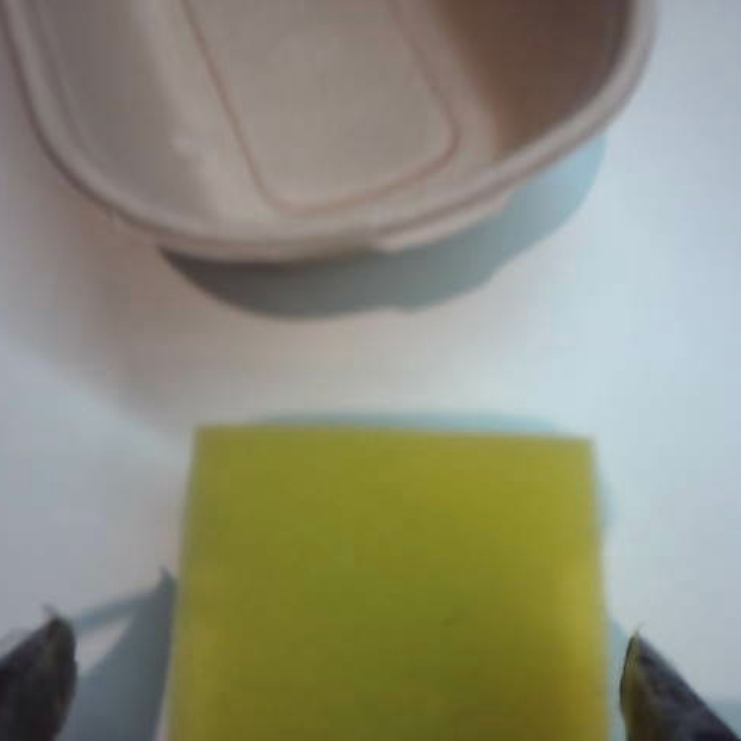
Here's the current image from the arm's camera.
- Sideways, where's the yellow cleaning sponge at (388, 585) compared to the fingertips?
- Right: 0.5 centimetres.
- If the end effector travels 3 centimetres straight along where it's pointed, does it stop short of the yellow cleaning sponge at (388, 585)? (yes/no)
- No.
